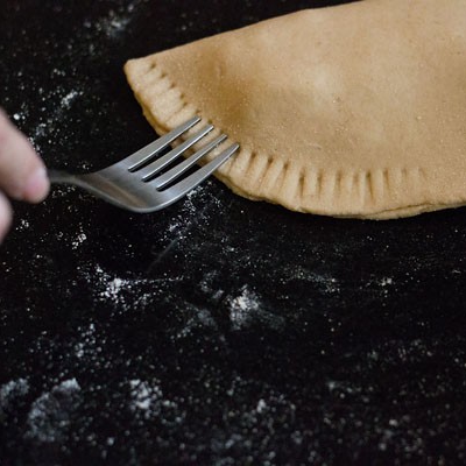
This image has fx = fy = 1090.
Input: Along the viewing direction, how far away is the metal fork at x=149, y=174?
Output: 50.6 cm.
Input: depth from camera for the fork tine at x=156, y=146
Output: 51.5 cm.
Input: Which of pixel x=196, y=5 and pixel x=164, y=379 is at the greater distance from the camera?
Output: Pixel x=196, y=5.
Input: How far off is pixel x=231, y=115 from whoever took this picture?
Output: 52.9 cm.
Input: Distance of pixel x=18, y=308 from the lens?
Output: 48.7 cm.
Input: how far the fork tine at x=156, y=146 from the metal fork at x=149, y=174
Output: 1.7 cm.
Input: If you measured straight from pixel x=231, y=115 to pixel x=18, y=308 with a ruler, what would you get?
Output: 13.5 cm.
